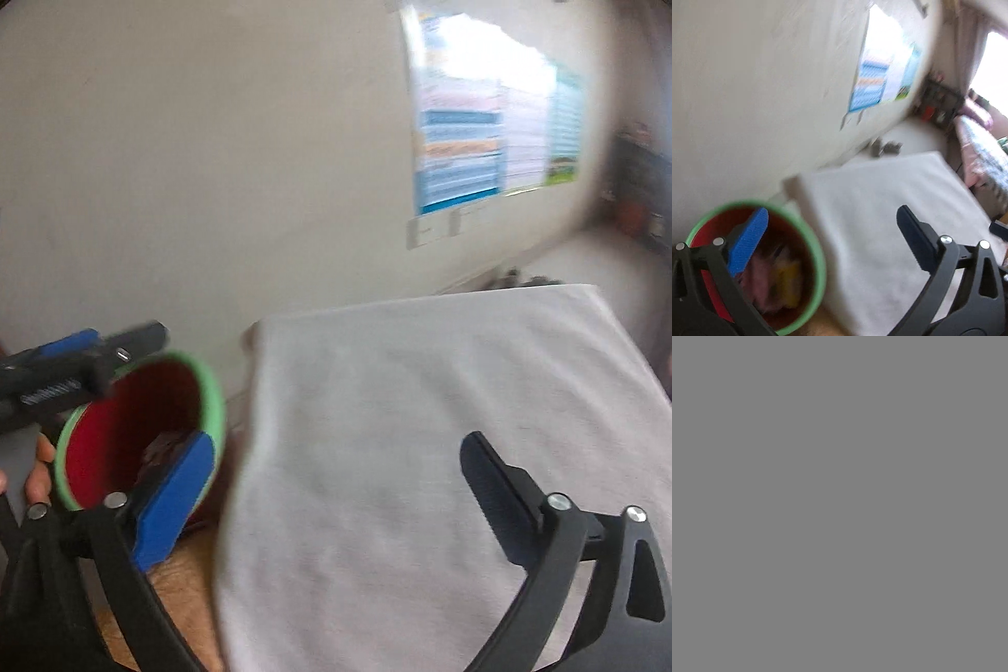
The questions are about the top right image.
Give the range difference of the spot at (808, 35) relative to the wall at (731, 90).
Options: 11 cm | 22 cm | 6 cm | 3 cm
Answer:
6 cm
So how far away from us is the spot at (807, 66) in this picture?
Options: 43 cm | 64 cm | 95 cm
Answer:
43 cm
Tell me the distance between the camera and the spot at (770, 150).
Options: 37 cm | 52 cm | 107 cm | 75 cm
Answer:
52 cm
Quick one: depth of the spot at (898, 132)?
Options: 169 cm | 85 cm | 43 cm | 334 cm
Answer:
169 cm
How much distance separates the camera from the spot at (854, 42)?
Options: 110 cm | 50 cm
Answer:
50 cm
